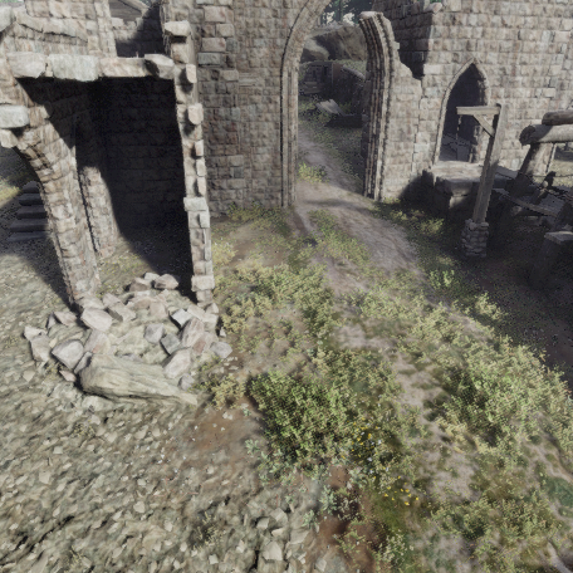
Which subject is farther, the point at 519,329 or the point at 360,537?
the point at 519,329

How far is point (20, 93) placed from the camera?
7.59 m

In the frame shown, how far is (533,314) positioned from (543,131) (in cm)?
530

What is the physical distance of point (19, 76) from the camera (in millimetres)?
7374

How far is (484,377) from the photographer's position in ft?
26.5

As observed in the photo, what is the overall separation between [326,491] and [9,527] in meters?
4.95

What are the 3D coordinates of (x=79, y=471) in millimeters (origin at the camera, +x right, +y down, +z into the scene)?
(-3553, 3148, 7392)

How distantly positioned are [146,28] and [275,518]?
1842 cm

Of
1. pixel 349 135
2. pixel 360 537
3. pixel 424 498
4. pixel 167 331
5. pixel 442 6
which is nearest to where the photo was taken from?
pixel 360 537

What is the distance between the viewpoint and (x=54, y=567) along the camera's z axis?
6246mm

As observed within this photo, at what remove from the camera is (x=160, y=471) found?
7.36 m

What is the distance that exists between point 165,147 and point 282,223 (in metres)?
4.88

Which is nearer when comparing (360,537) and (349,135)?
(360,537)

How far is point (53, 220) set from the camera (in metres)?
9.59

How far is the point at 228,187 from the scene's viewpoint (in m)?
14.7

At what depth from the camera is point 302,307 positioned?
1100cm

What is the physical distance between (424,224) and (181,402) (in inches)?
433

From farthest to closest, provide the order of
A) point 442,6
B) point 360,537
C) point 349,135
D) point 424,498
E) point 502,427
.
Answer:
point 349,135 > point 442,6 > point 502,427 > point 424,498 > point 360,537

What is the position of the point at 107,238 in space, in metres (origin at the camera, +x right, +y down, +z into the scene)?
(-5.74, -1.61, 13.01)

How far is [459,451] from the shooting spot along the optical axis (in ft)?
24.6

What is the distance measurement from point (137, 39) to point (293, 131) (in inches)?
328

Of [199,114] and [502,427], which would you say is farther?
[199,114]

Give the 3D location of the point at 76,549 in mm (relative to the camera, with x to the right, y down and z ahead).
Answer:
(-3073, 3813, 6394)
